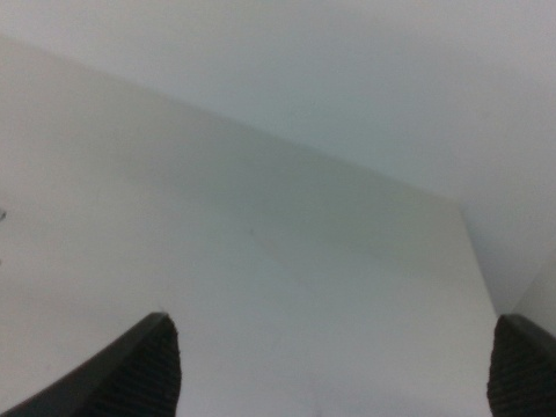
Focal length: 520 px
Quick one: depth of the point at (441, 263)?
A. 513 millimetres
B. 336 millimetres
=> A.
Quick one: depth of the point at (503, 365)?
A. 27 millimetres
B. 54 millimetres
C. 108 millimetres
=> C.
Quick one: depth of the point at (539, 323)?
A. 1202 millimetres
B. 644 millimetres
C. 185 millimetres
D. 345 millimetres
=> B.
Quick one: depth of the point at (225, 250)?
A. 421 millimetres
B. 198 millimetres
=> A.
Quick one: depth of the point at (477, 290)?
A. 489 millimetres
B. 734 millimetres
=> A.
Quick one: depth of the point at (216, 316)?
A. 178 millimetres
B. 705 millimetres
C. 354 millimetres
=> C.
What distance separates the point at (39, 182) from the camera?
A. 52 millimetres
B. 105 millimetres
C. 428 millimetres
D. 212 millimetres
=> C.
